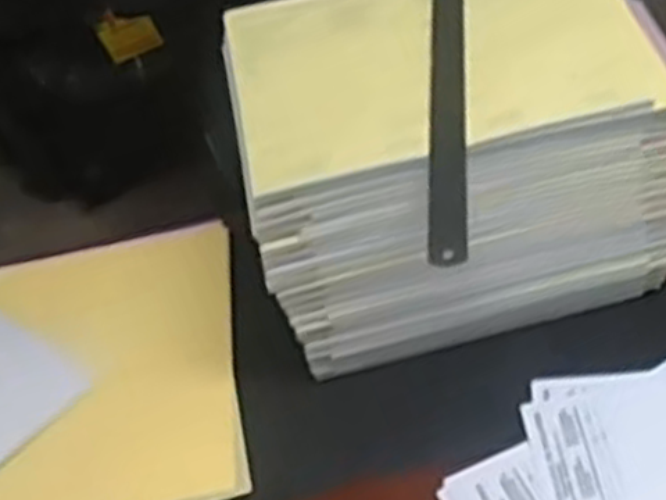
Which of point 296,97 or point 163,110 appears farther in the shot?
point 163,110

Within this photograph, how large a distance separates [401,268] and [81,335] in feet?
0.982

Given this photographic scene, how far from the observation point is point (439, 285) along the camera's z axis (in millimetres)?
765

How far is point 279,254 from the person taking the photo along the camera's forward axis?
726mm

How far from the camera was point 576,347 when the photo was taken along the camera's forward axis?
924mm

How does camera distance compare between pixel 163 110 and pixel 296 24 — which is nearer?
pixel 296 24

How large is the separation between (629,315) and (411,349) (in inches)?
8.91

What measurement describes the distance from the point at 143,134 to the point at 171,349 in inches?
48.42

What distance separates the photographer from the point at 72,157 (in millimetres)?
2093

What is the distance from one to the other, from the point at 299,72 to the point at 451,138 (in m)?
0.139

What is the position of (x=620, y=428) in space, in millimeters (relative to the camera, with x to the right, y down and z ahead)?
(213, 132, 739)

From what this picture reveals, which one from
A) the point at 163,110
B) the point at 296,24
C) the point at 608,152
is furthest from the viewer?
the point at 163,110

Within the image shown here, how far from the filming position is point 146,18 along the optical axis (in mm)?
1813

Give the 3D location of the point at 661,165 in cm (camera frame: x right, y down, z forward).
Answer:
(23.9, -6.1, 72.1)

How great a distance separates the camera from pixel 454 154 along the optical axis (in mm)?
672

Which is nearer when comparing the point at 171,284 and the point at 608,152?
the point at 608,152

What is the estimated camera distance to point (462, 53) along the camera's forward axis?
0.750m

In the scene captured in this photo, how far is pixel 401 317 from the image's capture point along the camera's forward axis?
784 millimetres

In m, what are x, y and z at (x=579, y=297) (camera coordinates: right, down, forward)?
(0.200, 0.039, 0.811)

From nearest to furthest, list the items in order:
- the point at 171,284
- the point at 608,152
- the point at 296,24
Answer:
1. the point at 608,152
2. the point at 296,24
3. the point at 171,284

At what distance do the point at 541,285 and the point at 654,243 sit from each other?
0.095m

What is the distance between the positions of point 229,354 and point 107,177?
1.345 m

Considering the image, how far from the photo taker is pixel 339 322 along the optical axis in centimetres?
77.7
